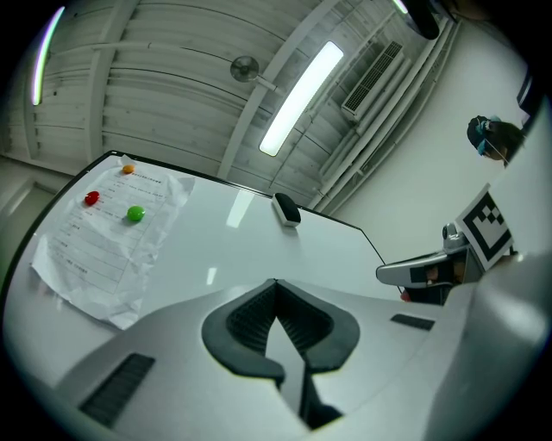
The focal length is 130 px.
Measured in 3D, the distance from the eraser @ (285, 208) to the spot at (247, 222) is 11.8 cm.
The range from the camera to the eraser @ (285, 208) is 35.1 cm.
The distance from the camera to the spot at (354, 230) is 67.0 cm.
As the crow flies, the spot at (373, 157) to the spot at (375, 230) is 101.7 cm.
